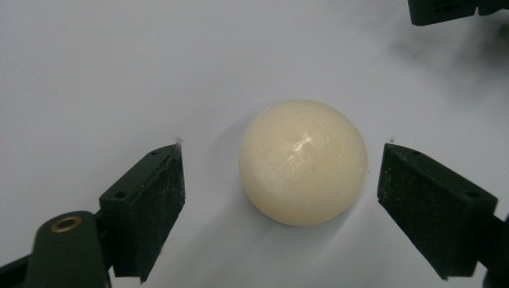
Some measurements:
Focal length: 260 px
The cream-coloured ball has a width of 6.3 centimetres.
